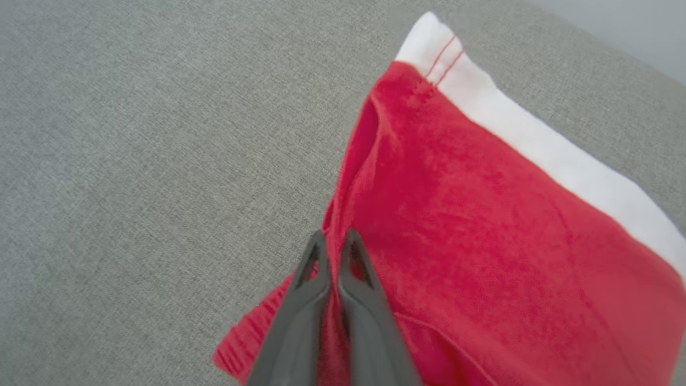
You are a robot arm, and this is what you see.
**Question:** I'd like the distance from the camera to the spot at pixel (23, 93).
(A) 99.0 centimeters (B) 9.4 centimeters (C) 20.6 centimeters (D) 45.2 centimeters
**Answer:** (C)

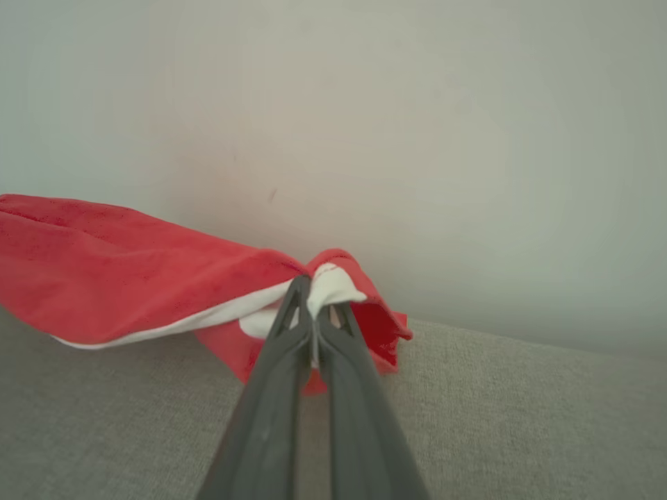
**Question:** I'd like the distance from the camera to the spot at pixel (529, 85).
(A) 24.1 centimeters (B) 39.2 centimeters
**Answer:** (A)

